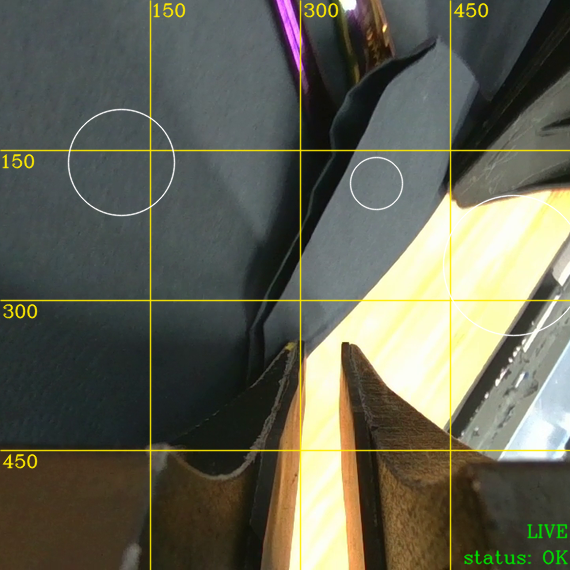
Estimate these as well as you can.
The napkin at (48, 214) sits 85 millimeters from the camera.
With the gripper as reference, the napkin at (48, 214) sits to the left.
